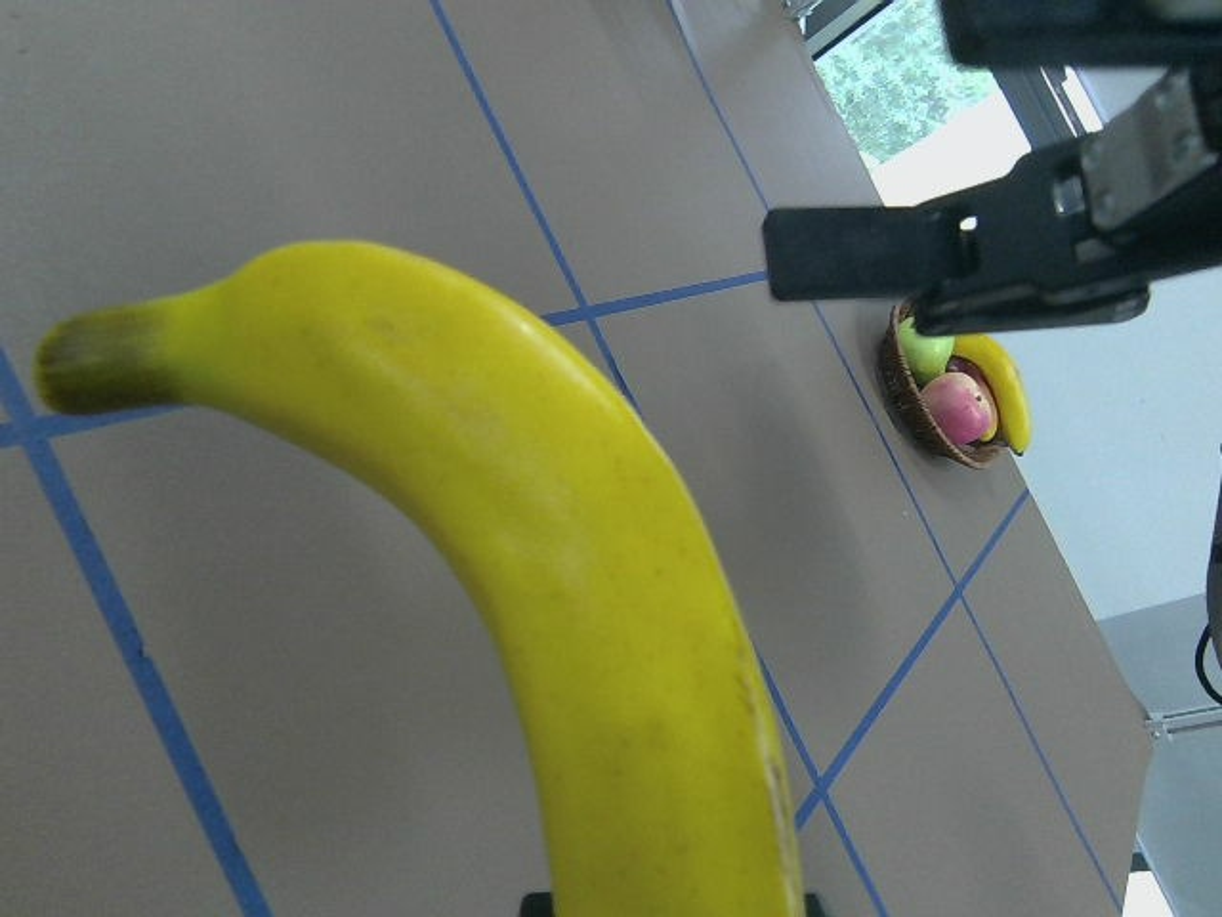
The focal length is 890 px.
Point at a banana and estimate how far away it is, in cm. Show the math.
Pixel: (363, 352)
Opposite edges: (219, 282), (797, 861)
Size in pixels = sqrt((797 - 219)**2 + (861 - 282)**2) = 818 px
Real size ~ 14.0 cm
Distance from the camera = focal length * real size / size in pixels = 890 * 14.0 / 818 = 15.2 cm
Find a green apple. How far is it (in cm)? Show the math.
Pixel: (927, 354)
Opposite edges: (901, 344), (946, 365)
Size in pixels = sqrt((946 - 901)**2 + (365 - 344)**2) = 50 px
Real size ~ 5.8 cm
Distance from the camera = focal length * real size / size in pixels = 890 * 5.8 / 50 = 103.2 cm
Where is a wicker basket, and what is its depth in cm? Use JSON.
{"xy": [898, 377], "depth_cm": 101.5}
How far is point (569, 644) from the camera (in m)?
0.132
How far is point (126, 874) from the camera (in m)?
0.332
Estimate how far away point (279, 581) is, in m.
0.418
